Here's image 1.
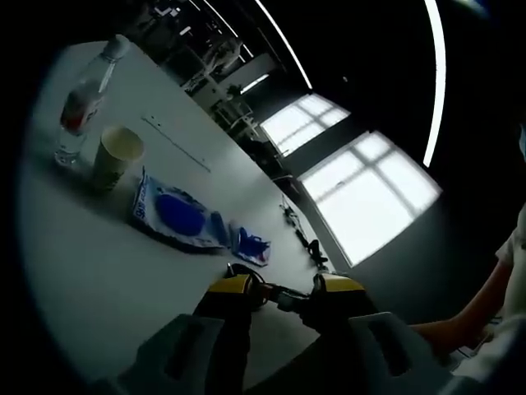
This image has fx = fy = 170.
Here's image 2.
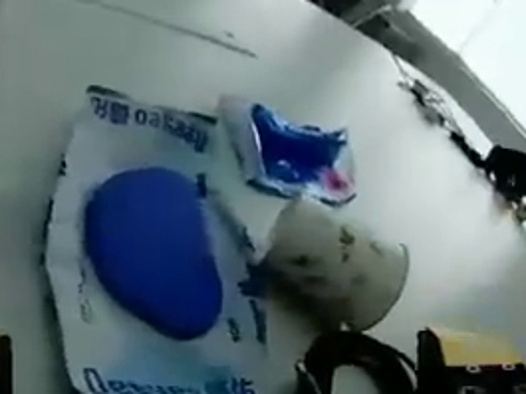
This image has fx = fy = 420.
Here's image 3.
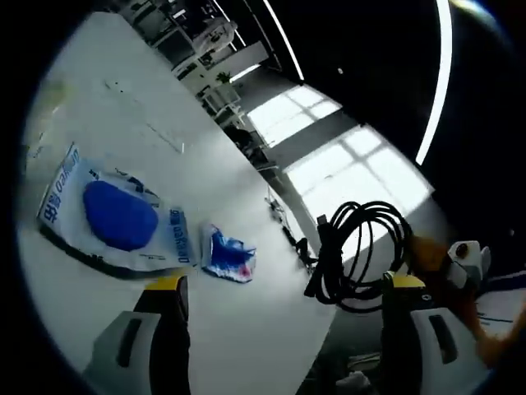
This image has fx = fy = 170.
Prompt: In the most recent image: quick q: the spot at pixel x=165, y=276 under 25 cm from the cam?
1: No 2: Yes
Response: 2

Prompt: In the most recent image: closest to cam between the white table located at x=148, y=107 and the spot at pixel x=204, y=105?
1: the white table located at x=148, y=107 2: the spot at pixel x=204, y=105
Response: 1

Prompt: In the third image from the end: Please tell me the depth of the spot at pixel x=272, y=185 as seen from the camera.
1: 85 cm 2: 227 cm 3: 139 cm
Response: 3

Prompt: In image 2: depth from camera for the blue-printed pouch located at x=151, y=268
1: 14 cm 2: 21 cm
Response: 2

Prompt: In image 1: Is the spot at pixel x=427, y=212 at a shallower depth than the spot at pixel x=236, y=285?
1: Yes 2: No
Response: 2

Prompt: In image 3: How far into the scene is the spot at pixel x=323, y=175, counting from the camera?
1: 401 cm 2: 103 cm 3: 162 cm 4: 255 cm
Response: 4

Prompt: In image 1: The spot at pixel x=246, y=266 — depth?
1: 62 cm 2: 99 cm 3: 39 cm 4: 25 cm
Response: 3

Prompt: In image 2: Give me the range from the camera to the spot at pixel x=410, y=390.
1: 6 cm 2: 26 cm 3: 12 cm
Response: 2

